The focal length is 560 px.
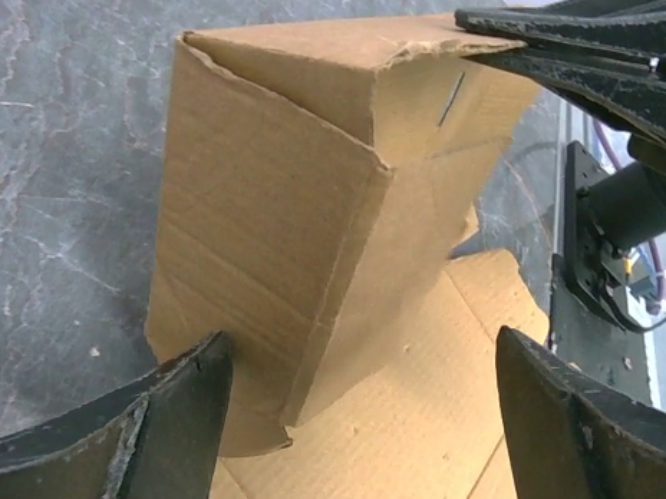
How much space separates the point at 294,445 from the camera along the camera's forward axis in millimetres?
206

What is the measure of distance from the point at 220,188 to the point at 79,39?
146 mm

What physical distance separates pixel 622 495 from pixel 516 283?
293mm

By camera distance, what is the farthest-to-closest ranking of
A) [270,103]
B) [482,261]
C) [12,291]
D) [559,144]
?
[559,144], [482,261], [12,291], [270,103]

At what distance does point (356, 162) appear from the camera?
10.8cm

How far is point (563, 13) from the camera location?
0.166 m

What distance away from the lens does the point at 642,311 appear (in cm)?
43.0

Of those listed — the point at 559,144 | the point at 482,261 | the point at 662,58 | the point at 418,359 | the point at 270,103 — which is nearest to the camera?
the point at 270,103

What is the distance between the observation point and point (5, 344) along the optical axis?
166 mm

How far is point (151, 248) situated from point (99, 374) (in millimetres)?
51

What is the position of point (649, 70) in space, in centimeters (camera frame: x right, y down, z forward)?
(8.4, -4.7, 14.4)

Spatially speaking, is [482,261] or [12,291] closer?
[12,291]

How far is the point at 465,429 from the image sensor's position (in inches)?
10.36

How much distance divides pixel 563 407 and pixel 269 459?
0.129 meters

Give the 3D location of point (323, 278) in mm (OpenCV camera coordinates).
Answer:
(-2, 7, 124)

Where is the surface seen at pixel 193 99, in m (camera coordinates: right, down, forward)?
(-0.030, -0.032, 0.124)

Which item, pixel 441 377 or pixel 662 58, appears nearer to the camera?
pixel 662 58

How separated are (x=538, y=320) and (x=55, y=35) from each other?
29.9 centimetres

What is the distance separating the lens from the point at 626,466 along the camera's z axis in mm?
71

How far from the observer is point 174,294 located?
0.513ft

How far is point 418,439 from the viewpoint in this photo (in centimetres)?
24.2

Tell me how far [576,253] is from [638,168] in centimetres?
8.9

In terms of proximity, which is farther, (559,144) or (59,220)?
(559,144)
